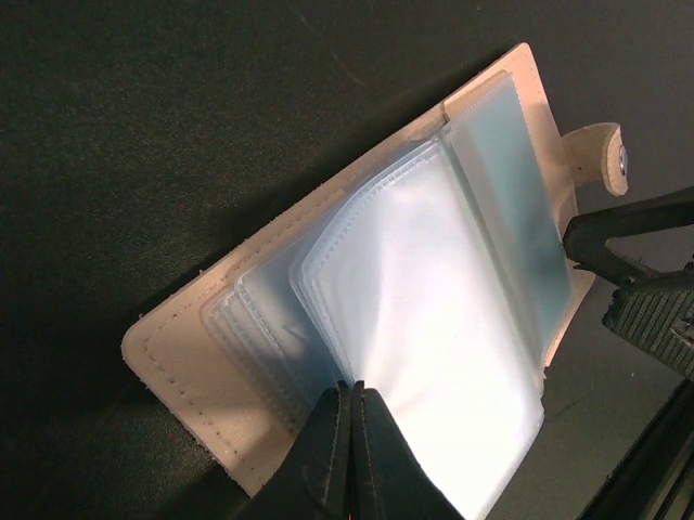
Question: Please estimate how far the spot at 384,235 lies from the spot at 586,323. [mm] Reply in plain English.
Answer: The vector from the spot at 384,235 to the spot at 586,323 has a length of 133 mm.

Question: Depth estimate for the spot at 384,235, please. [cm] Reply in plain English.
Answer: The spot at 384,235 appears at a camera distance of 10.2 cm.

